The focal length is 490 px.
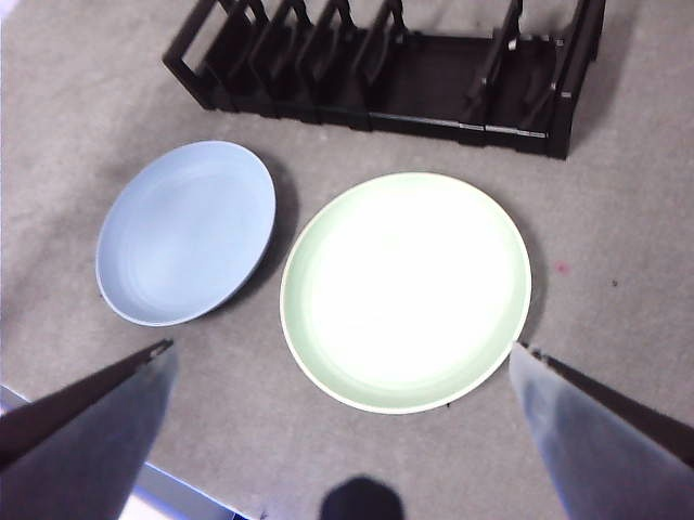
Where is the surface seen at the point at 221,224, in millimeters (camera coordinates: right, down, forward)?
(-134, -34, 488)

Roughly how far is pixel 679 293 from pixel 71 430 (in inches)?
14.78

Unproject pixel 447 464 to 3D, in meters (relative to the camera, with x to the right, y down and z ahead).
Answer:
(0.064, 0.145, 0.345)

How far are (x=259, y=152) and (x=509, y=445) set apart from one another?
0.37 meters

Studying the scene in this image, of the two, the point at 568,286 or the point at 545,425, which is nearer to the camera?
the point at 545,425

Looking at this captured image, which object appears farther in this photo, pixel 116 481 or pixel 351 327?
pixel 351 327

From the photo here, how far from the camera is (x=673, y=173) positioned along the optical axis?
1.224 feet

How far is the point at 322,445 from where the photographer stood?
14.86 inches

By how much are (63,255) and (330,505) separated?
40.4cm

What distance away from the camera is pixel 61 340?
0.50m

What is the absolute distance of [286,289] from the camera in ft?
1.39

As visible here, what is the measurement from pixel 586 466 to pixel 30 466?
0.10 meters

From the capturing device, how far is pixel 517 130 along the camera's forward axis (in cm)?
40.4

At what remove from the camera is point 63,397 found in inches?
3.66

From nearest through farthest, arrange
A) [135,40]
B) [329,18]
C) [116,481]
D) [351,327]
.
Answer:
[116,481] → [351,327] → [329,18] → [135,40]

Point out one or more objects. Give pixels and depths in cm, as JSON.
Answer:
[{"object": "green plate", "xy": [407, 290], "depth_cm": 40.5}, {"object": "rack", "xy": [385, 67], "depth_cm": 49.3}, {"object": "blue plate", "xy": [185, 232], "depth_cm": 49.8}]

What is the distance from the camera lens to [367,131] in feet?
1.59

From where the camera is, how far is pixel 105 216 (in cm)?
55.1
